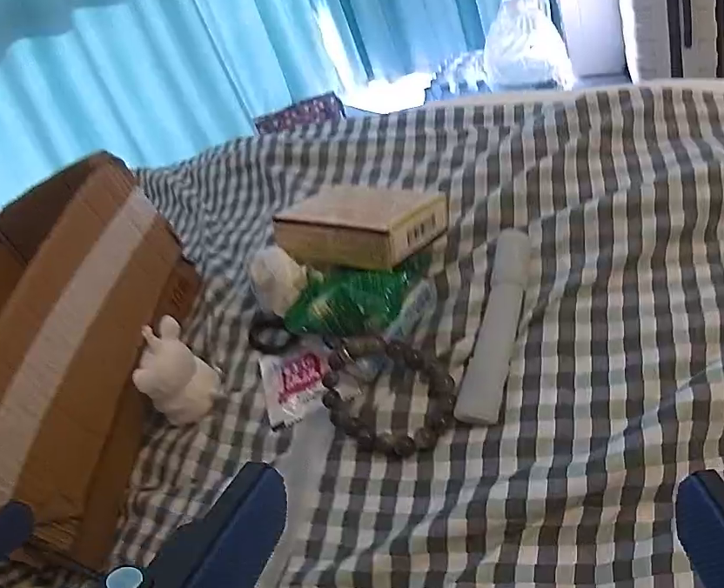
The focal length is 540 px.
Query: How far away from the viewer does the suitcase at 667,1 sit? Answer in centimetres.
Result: approx. 123.0 centimetres
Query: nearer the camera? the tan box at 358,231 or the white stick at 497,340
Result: the white stick
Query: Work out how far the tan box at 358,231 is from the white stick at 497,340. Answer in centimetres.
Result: approx. 11.3 centimetres
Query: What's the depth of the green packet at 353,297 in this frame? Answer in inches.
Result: approx. 12.6 inches
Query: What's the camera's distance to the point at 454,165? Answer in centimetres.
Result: approx. 43.1 centimetres
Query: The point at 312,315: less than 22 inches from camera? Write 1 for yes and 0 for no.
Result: 1
